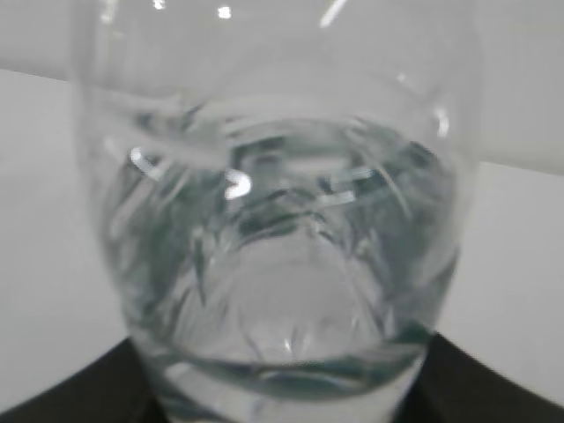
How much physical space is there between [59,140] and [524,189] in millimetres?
447

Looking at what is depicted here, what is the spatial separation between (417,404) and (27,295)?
284 millimetres

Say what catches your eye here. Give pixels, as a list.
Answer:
- Nongfu Spring water bottle [283,247]

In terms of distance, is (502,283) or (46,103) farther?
(46,103)

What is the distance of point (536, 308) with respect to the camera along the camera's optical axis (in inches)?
10.71

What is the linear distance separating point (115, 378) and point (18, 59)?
0.62 m

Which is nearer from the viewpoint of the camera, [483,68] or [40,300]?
[40,300]

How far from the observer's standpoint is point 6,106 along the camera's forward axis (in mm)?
512

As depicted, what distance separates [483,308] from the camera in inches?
10.71

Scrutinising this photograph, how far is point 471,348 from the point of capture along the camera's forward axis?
0.25 m

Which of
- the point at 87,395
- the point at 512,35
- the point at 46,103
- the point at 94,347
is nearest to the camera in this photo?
the point at 87,395

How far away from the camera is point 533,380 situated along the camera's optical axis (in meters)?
0.23

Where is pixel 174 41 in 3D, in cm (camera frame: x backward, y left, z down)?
(-39.0, 9.8, -13.8)

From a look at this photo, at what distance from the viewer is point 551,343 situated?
252 mm

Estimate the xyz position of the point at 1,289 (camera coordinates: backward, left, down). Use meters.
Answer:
(-0.284, 0.184, 0.061)

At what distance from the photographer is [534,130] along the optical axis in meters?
0.39

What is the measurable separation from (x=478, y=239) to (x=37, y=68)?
55.4 centimetres

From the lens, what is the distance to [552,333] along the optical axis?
25.7cm
